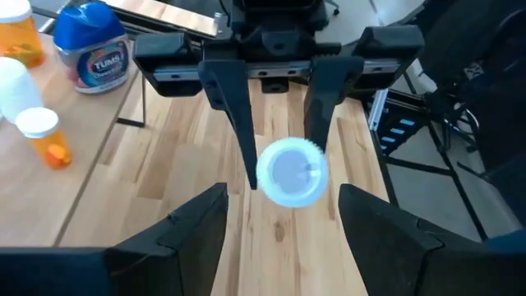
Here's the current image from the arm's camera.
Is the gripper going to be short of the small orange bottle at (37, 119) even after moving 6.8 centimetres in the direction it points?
Yes.
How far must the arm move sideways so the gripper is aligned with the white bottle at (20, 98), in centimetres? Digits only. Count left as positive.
24.2
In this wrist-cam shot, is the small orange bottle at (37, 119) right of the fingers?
No.
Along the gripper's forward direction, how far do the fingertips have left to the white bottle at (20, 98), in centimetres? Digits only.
15.5
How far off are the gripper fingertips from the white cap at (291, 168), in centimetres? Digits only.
1.2
